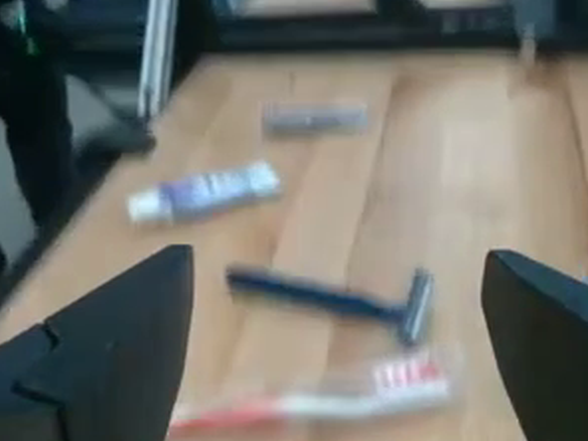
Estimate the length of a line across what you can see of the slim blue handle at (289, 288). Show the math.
True span ≈ 9.8 cm
Edge pixels: (226, 275), (397, 312)
Apparent span = √((397 - 226)² + (312 - 275)²) = 175 px
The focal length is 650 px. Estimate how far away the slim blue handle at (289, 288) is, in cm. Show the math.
Distance from the camera = focal length × true span / apparent span = 650 × 9.8 / 175 = 36.4 cm
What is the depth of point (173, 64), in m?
0.620
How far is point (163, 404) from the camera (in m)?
0.089
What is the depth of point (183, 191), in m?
0.421
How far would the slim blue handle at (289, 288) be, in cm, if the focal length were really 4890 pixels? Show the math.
Distance from the camera = focal length × true span / apparent span = 4890 × 9.8 / 175 = 273.8 cm
